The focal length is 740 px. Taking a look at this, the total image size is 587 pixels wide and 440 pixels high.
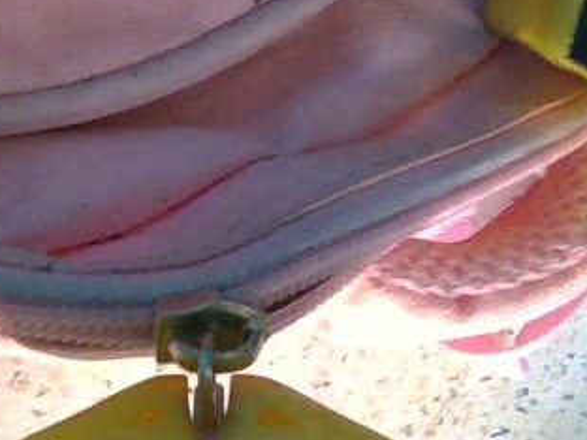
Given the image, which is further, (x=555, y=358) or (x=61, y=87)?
(x=555, y=358)

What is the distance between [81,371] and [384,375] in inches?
2.78

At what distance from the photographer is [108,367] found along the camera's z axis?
14.7 centimetres

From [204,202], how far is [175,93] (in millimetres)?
18

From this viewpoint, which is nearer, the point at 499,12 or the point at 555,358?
the point at 499,12

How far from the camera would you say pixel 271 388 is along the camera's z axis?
3.49 inches

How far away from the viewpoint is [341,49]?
11.9 centimetres

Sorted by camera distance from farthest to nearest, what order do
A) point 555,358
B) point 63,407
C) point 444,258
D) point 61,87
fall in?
point 555,358 → point 63,407 → point 444,258 → point 61,87

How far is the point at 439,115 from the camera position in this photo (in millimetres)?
119

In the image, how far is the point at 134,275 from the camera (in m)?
0.093

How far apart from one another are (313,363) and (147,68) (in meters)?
0.087

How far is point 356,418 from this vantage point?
174 mm

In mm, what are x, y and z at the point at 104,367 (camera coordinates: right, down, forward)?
(-38, 30, 146)

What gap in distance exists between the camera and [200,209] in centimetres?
10.6

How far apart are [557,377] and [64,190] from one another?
0.480 feet

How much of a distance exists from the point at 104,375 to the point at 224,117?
0.208 feet

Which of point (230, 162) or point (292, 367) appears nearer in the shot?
point (230, 162)

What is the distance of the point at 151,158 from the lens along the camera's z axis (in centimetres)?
10.7

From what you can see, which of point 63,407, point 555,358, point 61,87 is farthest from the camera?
point 555,358

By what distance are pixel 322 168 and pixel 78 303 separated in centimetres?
4.2

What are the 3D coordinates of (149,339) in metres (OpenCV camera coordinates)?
(-0.019, 0.015, 0.094)

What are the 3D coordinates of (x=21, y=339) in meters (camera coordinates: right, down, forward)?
(-0.035, 0.015, 0.091)

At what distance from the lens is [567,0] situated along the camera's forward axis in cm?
10.4
